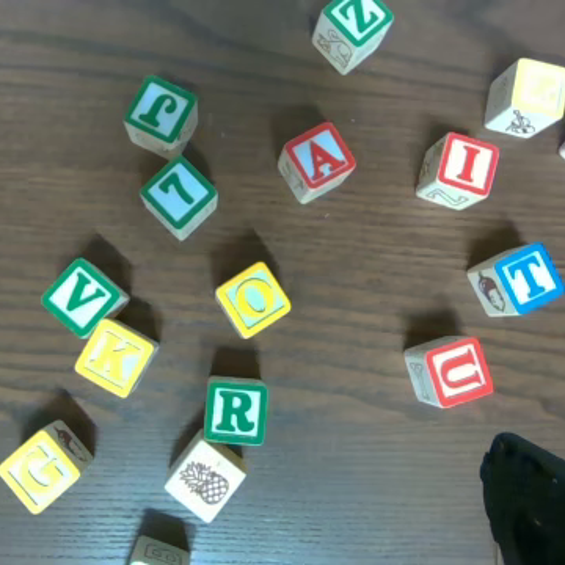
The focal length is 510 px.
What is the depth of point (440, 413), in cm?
28.8
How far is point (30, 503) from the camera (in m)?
0.244
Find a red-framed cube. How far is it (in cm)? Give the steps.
Location: (317, 164)
Opposite edges: (286, 180), (346, 144)
Apparent span = √((346 − 286)² + (180 − 144)²) = 70 px
Actual span ≈ 3.6 cm
Distance = focal length × actual span ÷ apparent span = 510 × 3.6 ÷ 70 = 26.2 cm
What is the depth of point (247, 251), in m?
0.292
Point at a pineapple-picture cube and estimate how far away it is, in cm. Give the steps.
Location: (206, 477)
Opposite edges: (184, 504), (227, 448)
Apparent span = √((227 − 184)² + (504 − 448)²) = 71 px
Actual span ≈ 3.4 cm
Distance = focal length × actual span ÷ apparent span = 510 × 3.4 ÷ 71 = 24.4 cm
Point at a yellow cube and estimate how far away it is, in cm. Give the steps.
Location: (251, 297)
Opposite edges: (227, 316), (278, 284)
Apparent span = √((278 − 227)² + (316 − 284)²) = 60 px
Actual span ≈ 3.0 cm
Distance = focal length × actual span ÷ apparent span = 510 × 3.0 ÷ 60 = 25.5 cm
